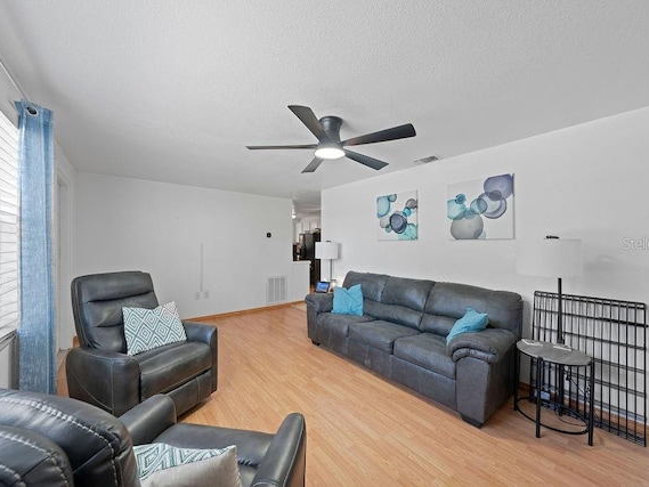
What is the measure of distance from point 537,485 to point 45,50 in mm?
3611

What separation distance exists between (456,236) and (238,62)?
2.77m

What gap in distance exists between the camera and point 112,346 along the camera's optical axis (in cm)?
235

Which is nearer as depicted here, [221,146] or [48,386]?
[48,386]

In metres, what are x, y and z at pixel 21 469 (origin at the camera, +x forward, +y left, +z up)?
(0.41, 0.43, -0.32)

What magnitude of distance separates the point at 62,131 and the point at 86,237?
6.49 ft

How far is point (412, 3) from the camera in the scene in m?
1.24

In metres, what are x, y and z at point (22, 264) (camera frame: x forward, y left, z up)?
(1.68, 1.77, -0.12)

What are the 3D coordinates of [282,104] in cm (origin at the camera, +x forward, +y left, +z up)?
(208, 31, 101)

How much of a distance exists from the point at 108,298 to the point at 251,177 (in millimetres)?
2417

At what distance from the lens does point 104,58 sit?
62.5 inches

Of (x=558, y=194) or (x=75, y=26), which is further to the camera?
(x=558, y=194)

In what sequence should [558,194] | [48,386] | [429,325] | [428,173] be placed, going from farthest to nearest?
[428,173] > [429,325] > [558,194] > [48,386]

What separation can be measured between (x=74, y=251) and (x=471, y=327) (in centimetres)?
489

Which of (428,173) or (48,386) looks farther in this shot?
(428,173)

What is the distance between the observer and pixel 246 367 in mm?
3115

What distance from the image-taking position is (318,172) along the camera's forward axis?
13.2 ft

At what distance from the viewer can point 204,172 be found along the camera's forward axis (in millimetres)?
4027

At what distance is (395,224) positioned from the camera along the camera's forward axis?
13.1 feet

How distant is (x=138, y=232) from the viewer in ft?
14.6

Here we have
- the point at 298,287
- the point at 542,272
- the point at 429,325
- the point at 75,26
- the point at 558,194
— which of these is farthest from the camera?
the point at 298,287

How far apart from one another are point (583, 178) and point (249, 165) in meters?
3.40

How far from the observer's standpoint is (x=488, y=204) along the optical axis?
3.02m
